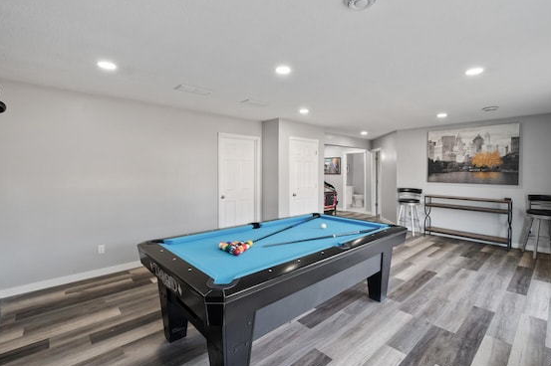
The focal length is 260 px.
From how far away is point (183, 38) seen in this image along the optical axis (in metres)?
1.92

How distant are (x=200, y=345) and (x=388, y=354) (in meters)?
1.44

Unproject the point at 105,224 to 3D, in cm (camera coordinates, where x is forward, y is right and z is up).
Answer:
(352, -224, -54)

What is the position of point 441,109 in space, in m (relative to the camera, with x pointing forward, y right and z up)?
(3.97, 2.63, 1.16)

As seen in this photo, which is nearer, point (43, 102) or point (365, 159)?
point (43, 102)

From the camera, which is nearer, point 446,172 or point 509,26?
point 509,26

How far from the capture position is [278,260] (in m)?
1.80

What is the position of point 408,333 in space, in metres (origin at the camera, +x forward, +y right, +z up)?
(2.20, 1.13, -1.28)

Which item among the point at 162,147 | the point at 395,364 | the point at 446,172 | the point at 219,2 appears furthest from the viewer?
the point at 446,172

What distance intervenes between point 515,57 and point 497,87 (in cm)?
92

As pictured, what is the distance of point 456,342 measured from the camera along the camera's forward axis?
6.80ft

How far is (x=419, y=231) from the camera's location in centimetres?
569

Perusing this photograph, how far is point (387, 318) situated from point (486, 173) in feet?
13.3

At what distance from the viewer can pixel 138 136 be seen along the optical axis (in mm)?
3707

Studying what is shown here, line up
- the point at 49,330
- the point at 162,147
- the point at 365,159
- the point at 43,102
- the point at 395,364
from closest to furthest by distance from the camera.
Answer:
the point at 395,364, the point at 49,330, the point at 43,102, the point at 162,147, the point at 365,159

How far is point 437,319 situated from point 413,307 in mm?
245

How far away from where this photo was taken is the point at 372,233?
99.2 inches

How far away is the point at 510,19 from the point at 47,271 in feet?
16.2

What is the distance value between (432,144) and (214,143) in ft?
14.9

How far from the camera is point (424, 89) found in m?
2.97

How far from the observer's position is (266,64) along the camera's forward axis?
2353 mm

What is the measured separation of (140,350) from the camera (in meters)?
2.05

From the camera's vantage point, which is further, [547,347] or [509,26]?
[547,347]
